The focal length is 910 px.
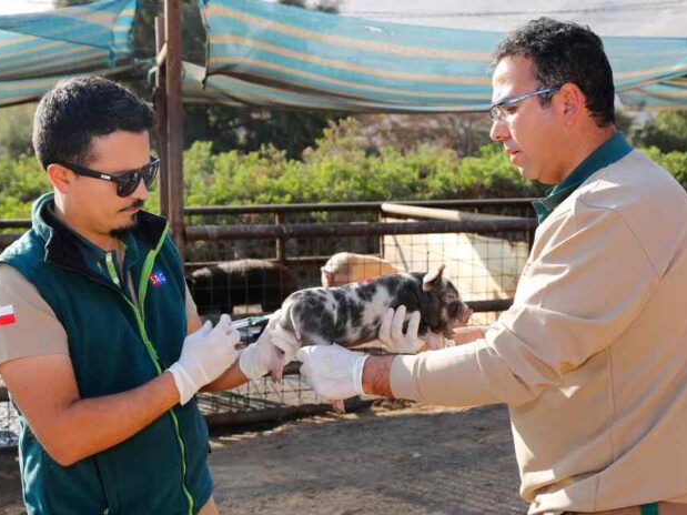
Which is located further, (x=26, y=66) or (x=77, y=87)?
(x=26, y=66)

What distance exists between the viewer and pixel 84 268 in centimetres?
216

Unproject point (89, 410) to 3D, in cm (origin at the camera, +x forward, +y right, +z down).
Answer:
(211, -59, 36)

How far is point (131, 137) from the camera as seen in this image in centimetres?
226

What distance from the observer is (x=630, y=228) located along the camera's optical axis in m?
2.02

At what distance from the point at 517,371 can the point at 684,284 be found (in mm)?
422

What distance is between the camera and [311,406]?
21.2 feet

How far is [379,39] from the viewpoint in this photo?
261 inches

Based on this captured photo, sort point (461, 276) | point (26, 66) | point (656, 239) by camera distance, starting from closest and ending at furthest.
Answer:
point (656, 239), point (26, 66), point (461, 276)

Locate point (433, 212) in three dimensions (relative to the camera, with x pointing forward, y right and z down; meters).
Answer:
(8.60, 0.85, -0.43)

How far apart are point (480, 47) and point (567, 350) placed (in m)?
5.28

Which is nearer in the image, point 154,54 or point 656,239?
point 656,239

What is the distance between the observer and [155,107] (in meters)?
6.22

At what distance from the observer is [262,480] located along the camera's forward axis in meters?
5.20

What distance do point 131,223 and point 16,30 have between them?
4.34 m

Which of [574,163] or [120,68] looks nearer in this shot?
[574,163]

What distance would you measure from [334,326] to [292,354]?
6.3 inches

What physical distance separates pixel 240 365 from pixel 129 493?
65 centimetres

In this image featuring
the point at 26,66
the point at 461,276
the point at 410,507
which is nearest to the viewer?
the point at 410,507

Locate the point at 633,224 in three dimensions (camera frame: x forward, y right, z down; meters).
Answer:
(2.02, 0.64, -0.07)

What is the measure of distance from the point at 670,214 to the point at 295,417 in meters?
4.62

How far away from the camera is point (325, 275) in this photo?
591cm

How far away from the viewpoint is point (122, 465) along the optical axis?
2.24 m
